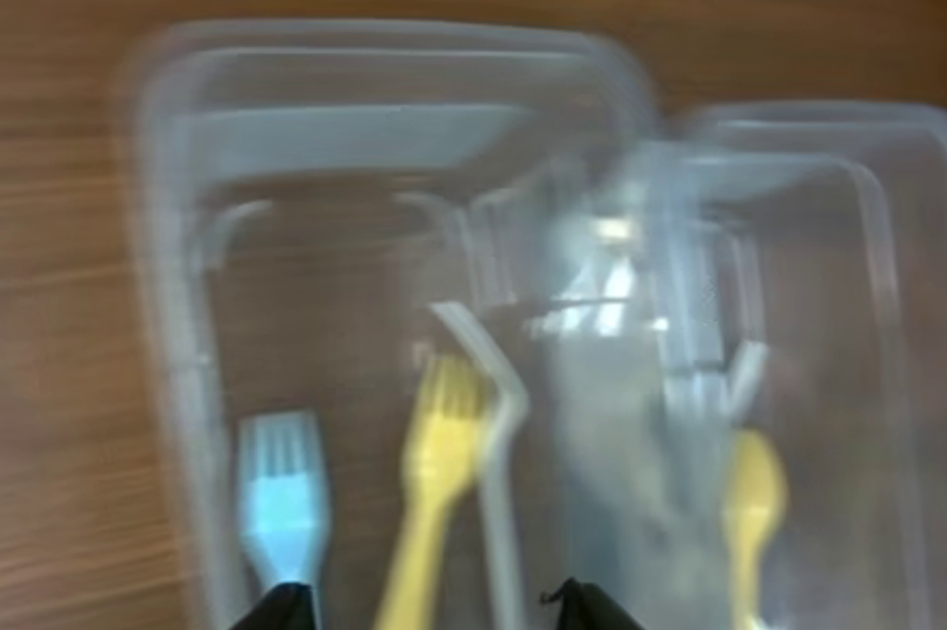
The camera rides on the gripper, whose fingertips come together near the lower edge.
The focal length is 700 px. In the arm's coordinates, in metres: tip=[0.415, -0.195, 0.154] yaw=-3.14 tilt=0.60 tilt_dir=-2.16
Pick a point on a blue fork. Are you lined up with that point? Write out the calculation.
Blue fork: at (283, 493)
Spot straight below the gripper: (279, 476)
Offset right in the picture ~ 0.002 m
Offset up in the picture ~ -0.006 m
Picture right, in the arm's axes = (cos(yaw), sin(yaw)) = (cos(-3.14), sin(-3.14)) = (-1.000, -0.002)
Picture up, in the arm's axes = (-sin(yaw), cos(yaw)) = (0.002, -1.000)
Move = offset right * picture right + offset up * picture up = 0.002 * (-1.000, -0.002) + (-0.006) * (0.002, -1.000) = (-0.002, 0.006) m
Target = tip + move = (0.415, -0.195) + (-0.002, 0.006) = (0.413, -0.189) m
Length of the move = sqrt((-0.002)**2 + 0.006**2) = 0.006 m
Lined up (within 0.02 m)? 0.006 < 0.02, so yes
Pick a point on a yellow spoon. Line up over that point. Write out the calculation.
Yellow spoon: at (755, 500)
Spot straight below the gripper: (279, 476)
Offset right in the picture ~ 0.204 m
Offset up in the picture ~ -0.016 m
Picture right, in the arm's axes = (cos(yaw), sin(yaw)) = (cos(-3.14), sin(-3.14)) = (-1.000, -0.002)
Picture up, in the arm's axes = (-sin(yaw), cos(yaw)) = (0.002, -1.000)
Move = offset right * picture right + offset up * picture up = 0.204 * (-1.000, -0.002) + (-0.016) * (0.002, -1.000) = (-0.204, 0.016) m
Target = tip + move = (0.415, -0.195) + (-0.204, 0.016) = (0.211, -0.179) m
Length of the move = sqrt((-0.204)**2 + 0.016**2) = 0.205 m
Lined up already (within 0.02 m)? 0.205 >= 0.02, so no
